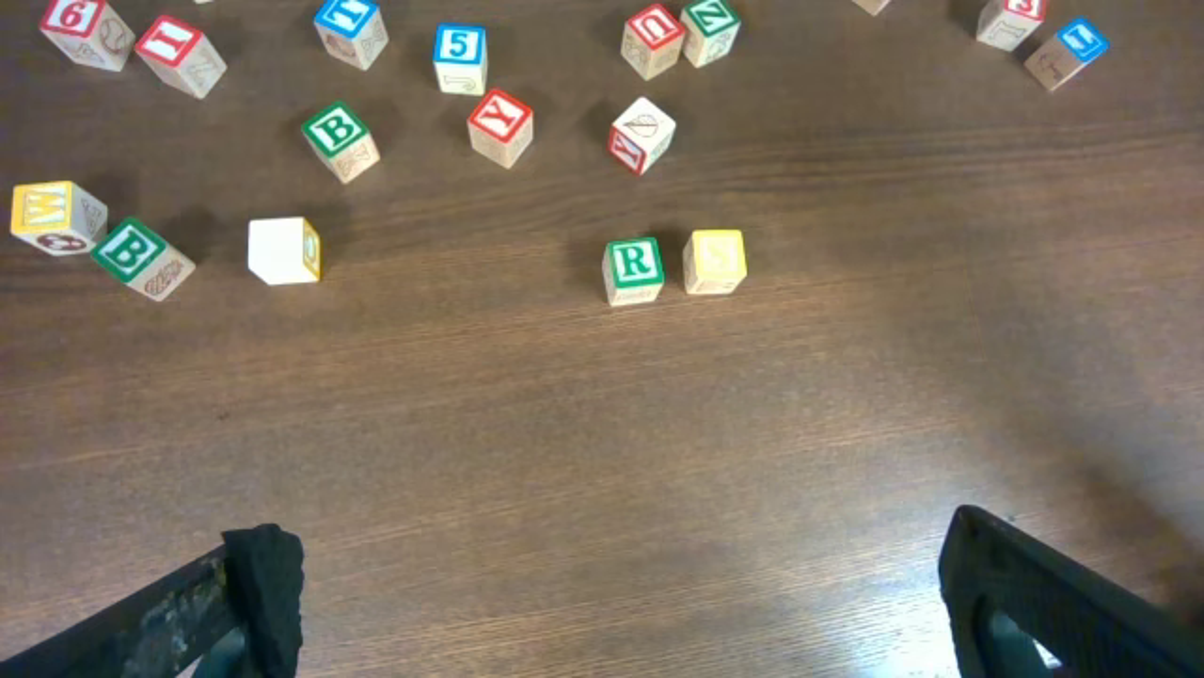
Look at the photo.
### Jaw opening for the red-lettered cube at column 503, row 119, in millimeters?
39

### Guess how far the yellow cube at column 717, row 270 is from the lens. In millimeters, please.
362

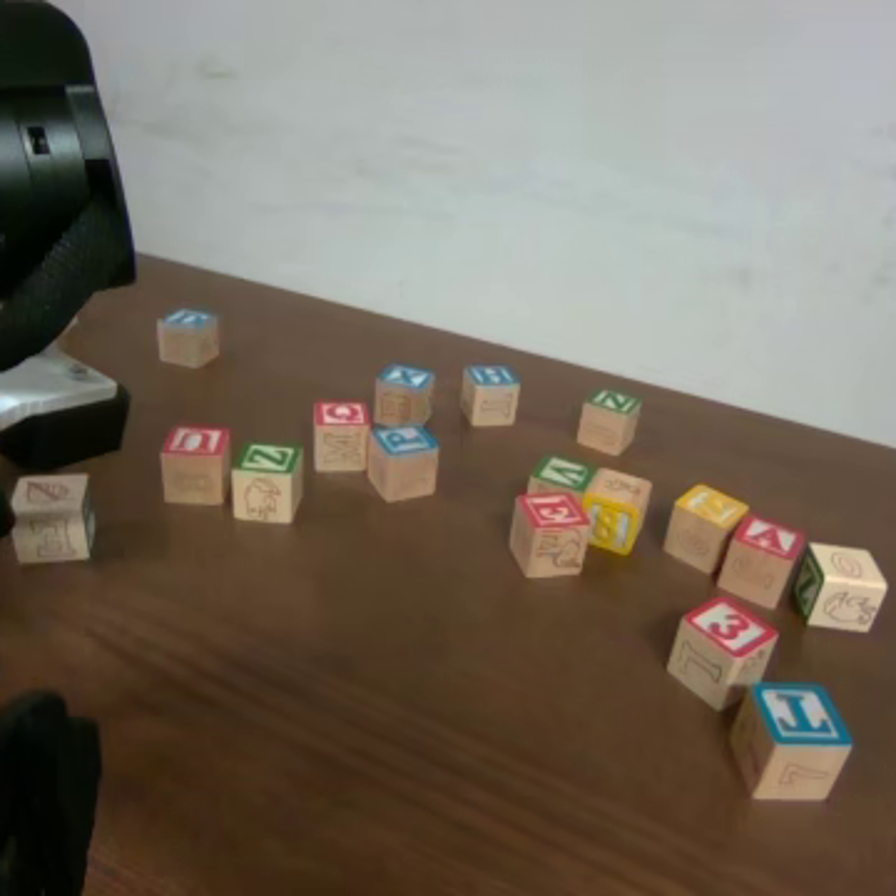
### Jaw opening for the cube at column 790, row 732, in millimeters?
44

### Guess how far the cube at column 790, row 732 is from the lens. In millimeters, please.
290

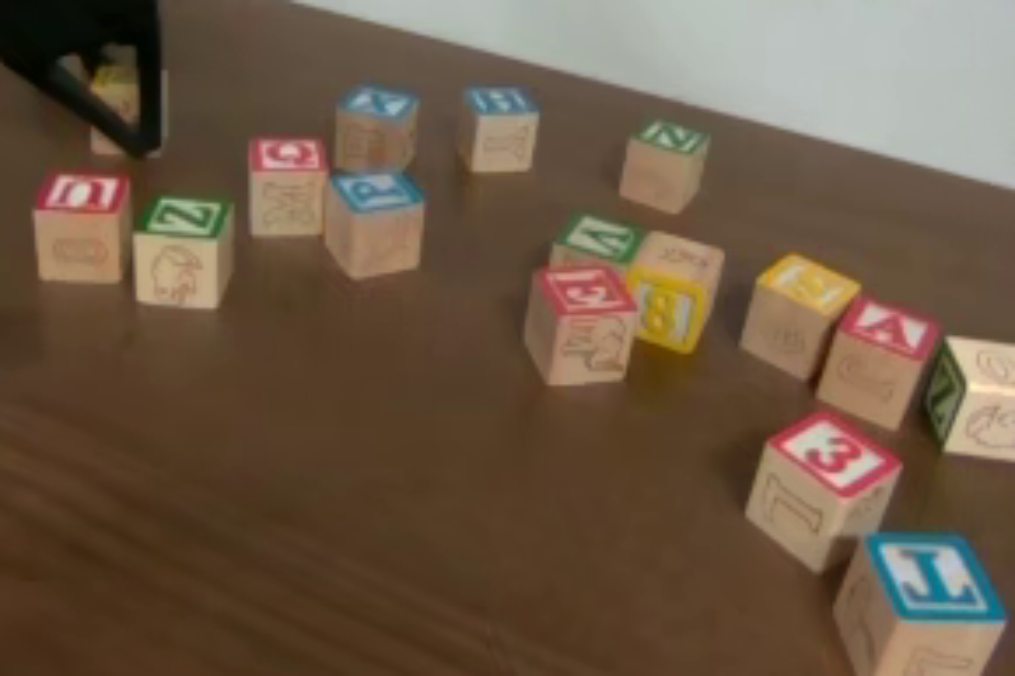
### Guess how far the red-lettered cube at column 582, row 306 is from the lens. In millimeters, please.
392

